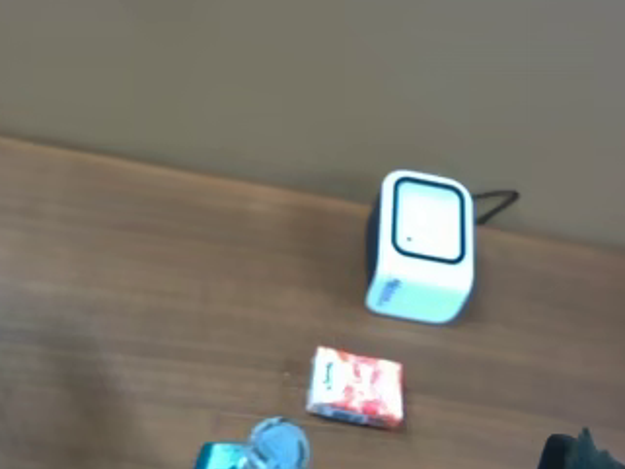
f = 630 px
In the real world, how wide is the small red packet? (in centimetres)
Around 7.5 cm
The small red packet — depth? (in centimetres)
Around 52.0 cm
